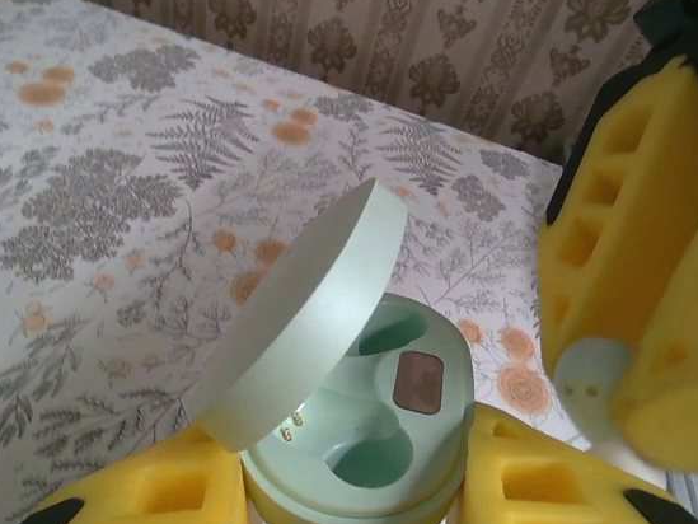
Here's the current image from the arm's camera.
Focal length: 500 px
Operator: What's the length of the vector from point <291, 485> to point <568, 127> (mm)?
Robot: 665 millimetres
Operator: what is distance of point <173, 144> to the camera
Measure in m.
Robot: 0.46 metres
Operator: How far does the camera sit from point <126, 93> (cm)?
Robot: 50 centimetres
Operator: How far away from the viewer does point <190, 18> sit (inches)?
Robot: 26 inches
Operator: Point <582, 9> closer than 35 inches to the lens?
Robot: yes
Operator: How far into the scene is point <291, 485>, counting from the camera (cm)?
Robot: 7 centimetres
